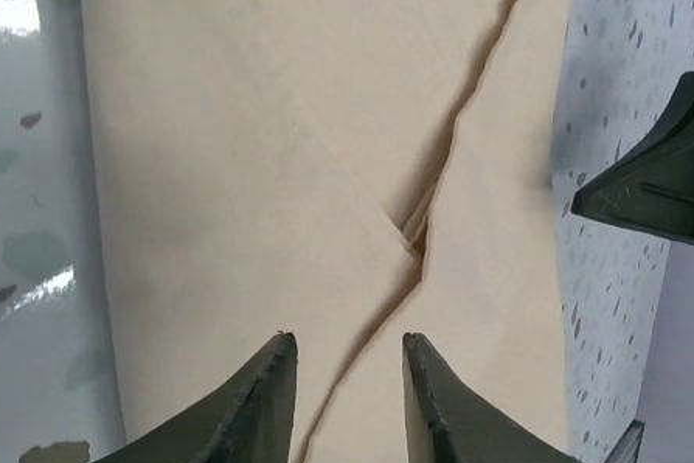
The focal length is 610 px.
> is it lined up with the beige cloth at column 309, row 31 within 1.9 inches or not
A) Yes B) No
A
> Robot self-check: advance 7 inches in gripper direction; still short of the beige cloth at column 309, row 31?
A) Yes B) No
B
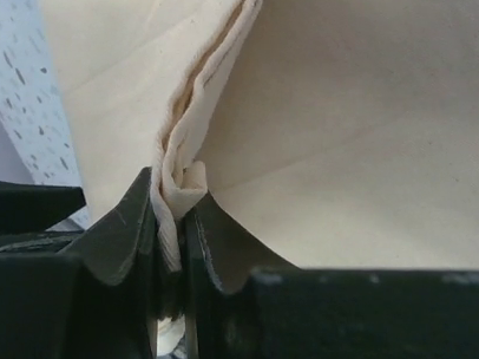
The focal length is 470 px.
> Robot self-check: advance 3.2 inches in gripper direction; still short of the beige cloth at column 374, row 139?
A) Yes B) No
B
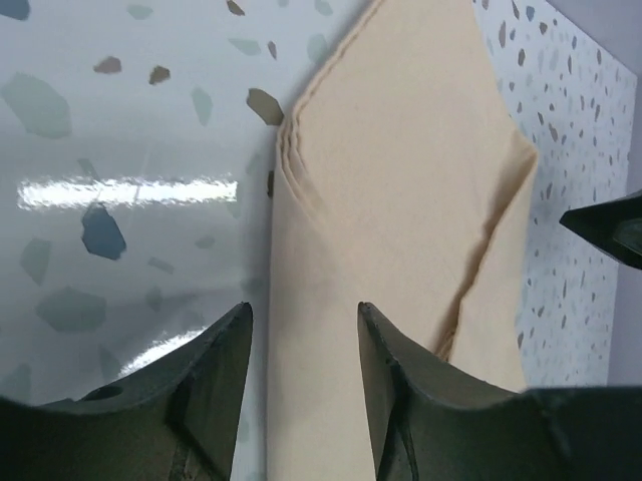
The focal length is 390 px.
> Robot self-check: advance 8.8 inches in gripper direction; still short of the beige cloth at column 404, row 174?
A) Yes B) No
B
